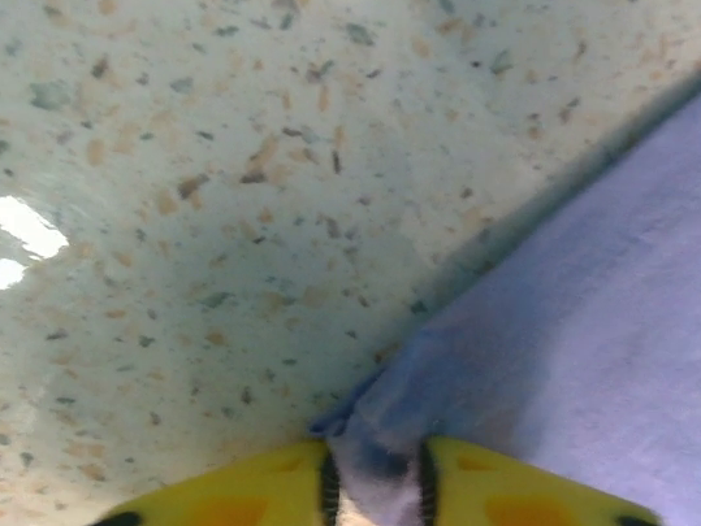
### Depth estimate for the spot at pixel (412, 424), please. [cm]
8.9 centimeters.

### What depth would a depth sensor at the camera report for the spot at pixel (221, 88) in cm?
6.9 centimeters.

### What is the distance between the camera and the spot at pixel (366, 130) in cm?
7.3 centimeters.

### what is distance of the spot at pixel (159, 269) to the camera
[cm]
7.5 centimeters.

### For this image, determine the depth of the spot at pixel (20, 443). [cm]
8.0 centimeters.

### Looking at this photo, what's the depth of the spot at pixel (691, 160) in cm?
8.3 centimeters.

